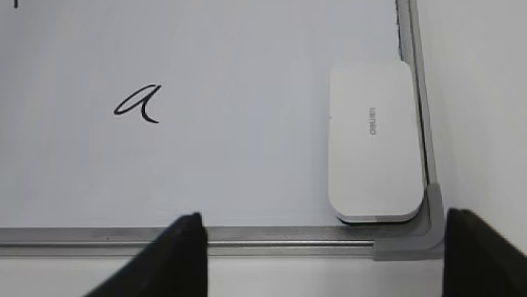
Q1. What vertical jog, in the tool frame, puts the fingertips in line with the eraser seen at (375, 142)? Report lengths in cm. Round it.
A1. 7cm down

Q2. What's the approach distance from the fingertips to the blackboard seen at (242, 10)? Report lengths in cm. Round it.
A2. approximately 39cm

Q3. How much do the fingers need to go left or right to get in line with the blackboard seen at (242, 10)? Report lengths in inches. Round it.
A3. 3in to the left

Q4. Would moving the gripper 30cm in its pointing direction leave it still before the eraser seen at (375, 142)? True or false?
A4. false

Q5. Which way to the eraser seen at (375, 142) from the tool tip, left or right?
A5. right

